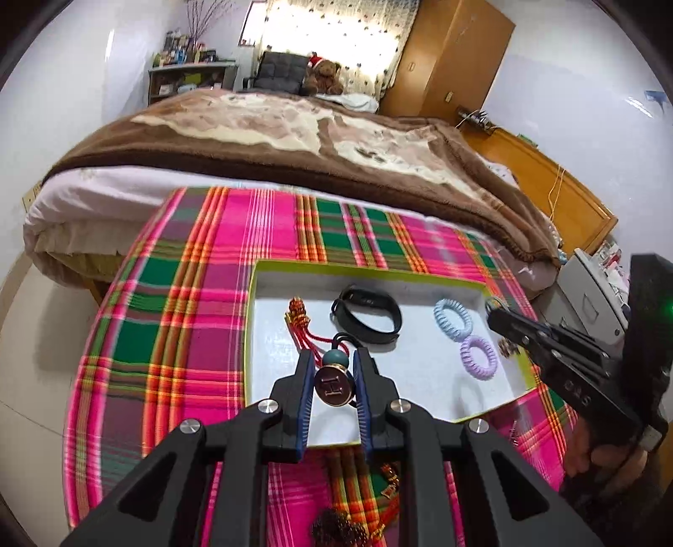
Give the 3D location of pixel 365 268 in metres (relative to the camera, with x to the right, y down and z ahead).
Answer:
(0.031, -0.020, 0.243)

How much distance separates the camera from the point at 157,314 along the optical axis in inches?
7.20

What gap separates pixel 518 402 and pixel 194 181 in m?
0.60

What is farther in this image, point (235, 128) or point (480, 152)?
point (480, 152)

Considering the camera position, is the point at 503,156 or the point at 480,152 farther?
the point at 480,152

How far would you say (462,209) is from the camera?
1.838 feet

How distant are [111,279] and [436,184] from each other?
97.6 cm

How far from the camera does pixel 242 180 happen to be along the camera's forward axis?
436 millimetres

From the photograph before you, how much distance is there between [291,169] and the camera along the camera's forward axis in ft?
1.49

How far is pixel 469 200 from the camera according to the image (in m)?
0.70

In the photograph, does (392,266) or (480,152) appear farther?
(480,152)

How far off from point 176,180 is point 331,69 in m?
2.25

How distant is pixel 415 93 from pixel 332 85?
2.538ft

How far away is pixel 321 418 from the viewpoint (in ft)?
0.55

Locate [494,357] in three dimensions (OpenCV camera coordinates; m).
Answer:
(0.189, 0.079, 0.250)

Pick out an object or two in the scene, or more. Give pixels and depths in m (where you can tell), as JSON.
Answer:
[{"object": "black wristband", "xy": [366, 316]}, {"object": "purple coil tie", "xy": [480, 358]}, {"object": "blue coil tie", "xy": [453, 319]}, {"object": "round gold-rimmed button charm", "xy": [332, 388], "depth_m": 0.115}, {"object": "plaid cloth", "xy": [189, 294], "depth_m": 0.206}, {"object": "red knotted cord", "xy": [301, 324]}]

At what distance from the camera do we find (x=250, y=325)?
18.5 cm

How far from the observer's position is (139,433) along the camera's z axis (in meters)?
0.12
